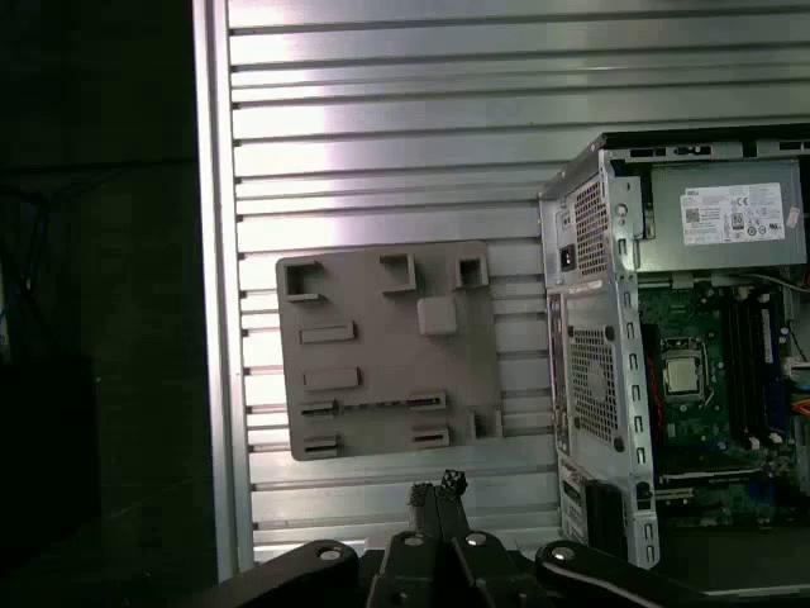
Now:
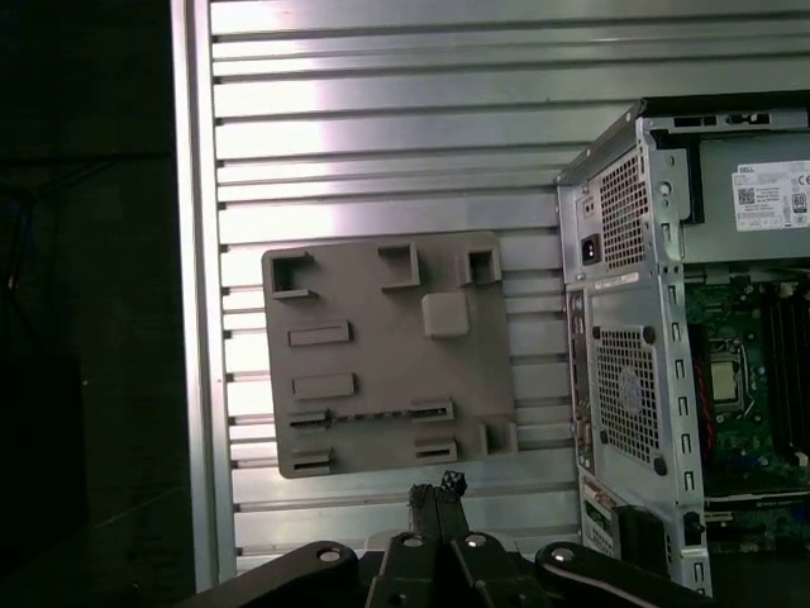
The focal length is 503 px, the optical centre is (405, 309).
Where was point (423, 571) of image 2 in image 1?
on the gripper
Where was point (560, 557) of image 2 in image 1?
on the gripper
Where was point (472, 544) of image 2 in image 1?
on the gripper
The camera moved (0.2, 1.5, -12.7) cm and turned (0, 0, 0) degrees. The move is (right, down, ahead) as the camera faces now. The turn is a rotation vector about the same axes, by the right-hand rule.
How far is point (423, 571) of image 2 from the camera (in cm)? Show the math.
Match in image 1: it moves with the camera, so can't triangulate
Depth ≈ 9.6 cm
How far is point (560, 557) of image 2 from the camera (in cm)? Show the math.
Match in image 1: it moves with the camera, so can't triangulate
Depth ≈ 10.7 cm
